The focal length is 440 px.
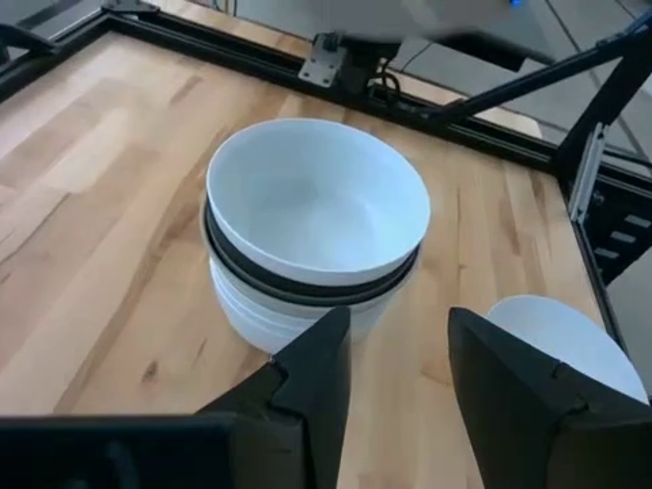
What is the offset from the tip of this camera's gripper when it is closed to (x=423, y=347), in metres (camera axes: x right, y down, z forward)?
(0.074, 0.078, 0.304)

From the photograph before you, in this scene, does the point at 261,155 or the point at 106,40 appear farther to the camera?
the point at 106,40

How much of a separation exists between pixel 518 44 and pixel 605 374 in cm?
75.0

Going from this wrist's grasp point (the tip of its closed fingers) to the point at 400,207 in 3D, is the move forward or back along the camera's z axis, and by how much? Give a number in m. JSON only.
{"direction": "forward", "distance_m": 0.240}

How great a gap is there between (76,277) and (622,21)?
5080mm

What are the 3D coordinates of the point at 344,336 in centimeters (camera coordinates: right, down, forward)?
(0.4, 1.8, 8.8)

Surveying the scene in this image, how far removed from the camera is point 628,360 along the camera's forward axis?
37.2cm

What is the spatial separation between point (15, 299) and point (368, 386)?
289 millimetres

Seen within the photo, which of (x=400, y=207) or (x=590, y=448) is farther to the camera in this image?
(x=400, y=207)

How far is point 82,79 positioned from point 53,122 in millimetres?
98

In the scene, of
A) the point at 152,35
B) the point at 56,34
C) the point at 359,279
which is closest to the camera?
the point at 359,279

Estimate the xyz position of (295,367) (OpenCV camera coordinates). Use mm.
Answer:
(-5, 20, 72)

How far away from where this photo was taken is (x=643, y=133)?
2.90 m

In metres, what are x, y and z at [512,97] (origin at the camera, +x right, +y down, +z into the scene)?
(0.271, -0.214, 0.617)

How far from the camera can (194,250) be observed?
1.410 ft

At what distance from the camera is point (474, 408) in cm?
8.4

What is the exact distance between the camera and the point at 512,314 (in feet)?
1.34

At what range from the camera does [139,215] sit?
1.457ft

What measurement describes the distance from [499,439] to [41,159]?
51.7 centimetres

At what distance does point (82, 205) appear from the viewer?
1.430 ft

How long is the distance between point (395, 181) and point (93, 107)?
393 millimetres

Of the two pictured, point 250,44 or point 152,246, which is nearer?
point 152,246

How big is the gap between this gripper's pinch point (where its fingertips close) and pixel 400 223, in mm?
242

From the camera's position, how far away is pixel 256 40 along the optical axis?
0.75 meters

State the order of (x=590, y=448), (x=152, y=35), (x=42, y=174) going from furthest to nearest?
(x=152, y=35) → (x=42, y=174) → (x=590, y=448)

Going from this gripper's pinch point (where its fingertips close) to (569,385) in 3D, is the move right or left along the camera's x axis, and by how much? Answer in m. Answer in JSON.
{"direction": "right", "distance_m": 0.018}

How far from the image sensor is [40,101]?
1.717 feet
